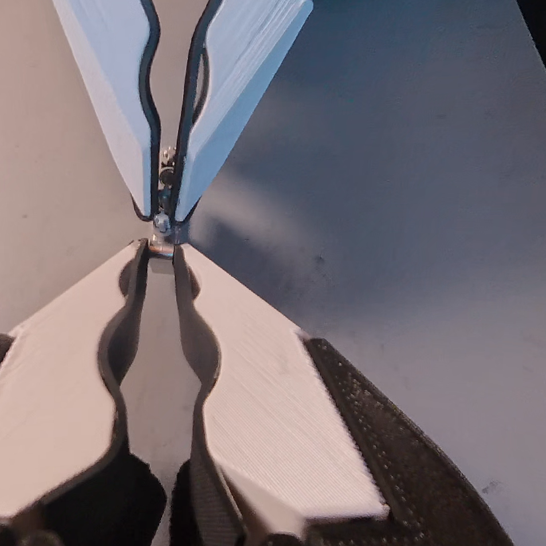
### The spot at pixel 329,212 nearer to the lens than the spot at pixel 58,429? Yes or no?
no

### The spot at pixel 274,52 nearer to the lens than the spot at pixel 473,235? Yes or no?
yes

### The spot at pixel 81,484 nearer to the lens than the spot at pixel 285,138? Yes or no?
yes

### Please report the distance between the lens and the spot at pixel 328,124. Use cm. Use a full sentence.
From the viewpoint of this photo, the spot at pixel 328,124 is 22 cm away.

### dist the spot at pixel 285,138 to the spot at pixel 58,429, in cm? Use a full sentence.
Going straight from the spot at pixel 285,138 to the spot at pixel 58,429 covers 17 cm.

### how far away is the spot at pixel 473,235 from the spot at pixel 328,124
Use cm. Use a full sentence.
The spot at pixel 328,124 and the spot at pixel 473,235 sit about 8 cm from each other.

